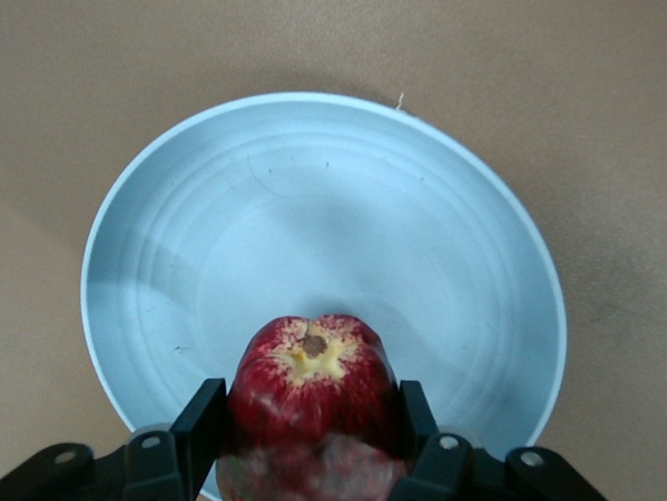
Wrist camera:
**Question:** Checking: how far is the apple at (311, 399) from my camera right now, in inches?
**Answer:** 5.3 inches from the camera.

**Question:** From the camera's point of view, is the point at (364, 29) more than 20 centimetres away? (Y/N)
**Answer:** N

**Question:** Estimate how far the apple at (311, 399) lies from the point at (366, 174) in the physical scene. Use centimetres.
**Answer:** 9.0 centimetres or so.

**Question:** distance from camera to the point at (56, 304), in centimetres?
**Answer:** Somewhere near 22.4 centimetres.

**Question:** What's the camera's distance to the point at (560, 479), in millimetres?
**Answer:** It's 96 millimetres away.

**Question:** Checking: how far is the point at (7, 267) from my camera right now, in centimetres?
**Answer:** Roughly 22.1 centimetres.

